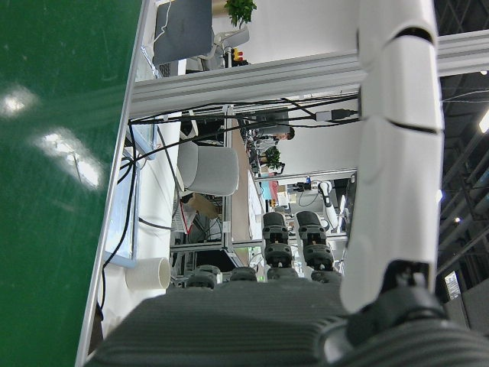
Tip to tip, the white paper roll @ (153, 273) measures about 12 cm.
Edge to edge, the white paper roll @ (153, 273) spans 8 cm.
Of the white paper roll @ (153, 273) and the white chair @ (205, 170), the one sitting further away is the white chair.
